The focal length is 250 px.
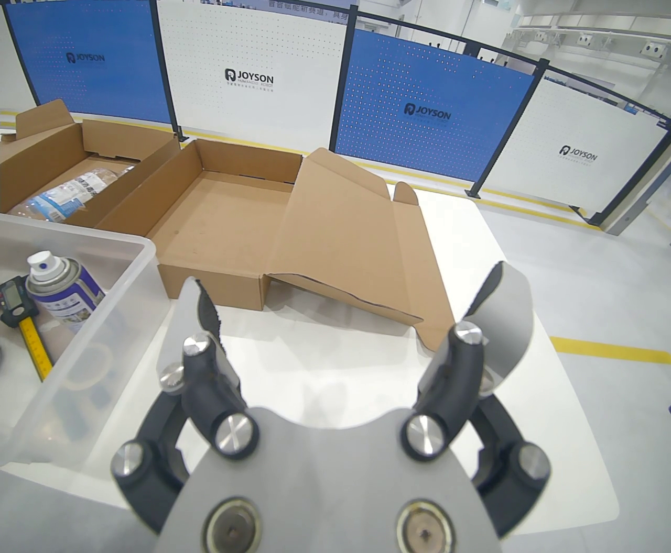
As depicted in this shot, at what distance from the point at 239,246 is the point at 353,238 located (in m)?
0.18

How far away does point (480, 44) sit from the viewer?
1.82 metres

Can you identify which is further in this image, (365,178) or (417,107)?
(417,107)

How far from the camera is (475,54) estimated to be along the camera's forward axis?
1868 mm

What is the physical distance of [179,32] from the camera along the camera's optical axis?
5.953 ft

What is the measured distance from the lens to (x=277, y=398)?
0.834 feet

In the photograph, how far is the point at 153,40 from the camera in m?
1.85

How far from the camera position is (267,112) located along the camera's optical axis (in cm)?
222.5

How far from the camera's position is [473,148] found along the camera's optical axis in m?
2.27

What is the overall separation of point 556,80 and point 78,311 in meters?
3.06

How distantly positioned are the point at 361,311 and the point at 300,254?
11.4 cm

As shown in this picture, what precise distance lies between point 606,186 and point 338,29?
2.90m

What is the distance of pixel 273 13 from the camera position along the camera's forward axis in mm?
1718

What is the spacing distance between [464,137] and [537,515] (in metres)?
2.63

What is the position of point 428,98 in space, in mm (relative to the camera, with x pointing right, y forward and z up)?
(772, 2023, 1387)

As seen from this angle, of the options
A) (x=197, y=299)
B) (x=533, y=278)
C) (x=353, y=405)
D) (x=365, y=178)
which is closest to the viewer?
(x=197, y=299)

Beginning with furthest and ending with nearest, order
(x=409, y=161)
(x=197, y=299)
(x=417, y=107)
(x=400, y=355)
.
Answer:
1. (x=409, y=161)
2. (x=417, y=107)
3. (x=400, y=355)
4. (x=197, y=299)

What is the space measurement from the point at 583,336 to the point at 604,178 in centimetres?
191.2

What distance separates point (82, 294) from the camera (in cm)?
21.1

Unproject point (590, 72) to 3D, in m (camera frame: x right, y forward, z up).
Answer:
(2.531, 2.199, 1.928)

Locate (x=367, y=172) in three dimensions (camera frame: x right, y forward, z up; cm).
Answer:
(7.1, 54.6, 20.4)

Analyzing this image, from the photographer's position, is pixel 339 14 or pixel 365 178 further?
pixel 339 14

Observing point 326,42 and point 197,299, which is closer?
point 197,299
